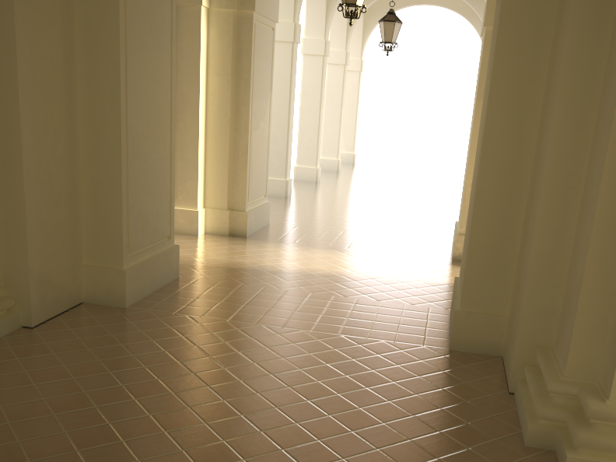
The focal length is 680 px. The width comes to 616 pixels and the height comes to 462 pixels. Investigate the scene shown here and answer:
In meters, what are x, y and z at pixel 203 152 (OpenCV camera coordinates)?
(-1.72, -1.28, 11.57)

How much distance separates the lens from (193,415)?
500 centimetres

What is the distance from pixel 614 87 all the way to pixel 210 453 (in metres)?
3.69

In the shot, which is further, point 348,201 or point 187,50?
point 348,201

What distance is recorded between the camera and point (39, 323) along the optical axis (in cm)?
679

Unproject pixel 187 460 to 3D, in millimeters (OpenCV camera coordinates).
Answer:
(-793, 1499, 4349)

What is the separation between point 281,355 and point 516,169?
2816 mm

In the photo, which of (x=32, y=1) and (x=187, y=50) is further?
(x=187, y=50)

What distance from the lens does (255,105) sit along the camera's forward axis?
38.7ft

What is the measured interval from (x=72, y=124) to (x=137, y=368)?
8.98 feet

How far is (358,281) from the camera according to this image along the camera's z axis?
9.32 meters

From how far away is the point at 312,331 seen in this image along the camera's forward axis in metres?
7.08

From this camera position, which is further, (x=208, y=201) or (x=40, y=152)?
(x=208, y=201)

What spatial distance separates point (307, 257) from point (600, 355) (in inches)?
241

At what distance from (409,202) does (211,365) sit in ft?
40.8

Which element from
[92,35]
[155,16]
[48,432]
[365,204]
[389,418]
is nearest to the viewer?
[48,432]

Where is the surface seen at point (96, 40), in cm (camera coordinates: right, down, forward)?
(-208, -185, 709)

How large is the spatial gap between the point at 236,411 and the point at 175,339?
1.68 m

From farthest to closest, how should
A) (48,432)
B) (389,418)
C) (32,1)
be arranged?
(32,1) → (389,418) → (48,432)

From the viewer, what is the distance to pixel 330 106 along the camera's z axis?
24.1 m

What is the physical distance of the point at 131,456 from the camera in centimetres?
437

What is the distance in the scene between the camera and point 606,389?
4626 millimetres

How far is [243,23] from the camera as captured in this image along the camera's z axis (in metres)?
11.3
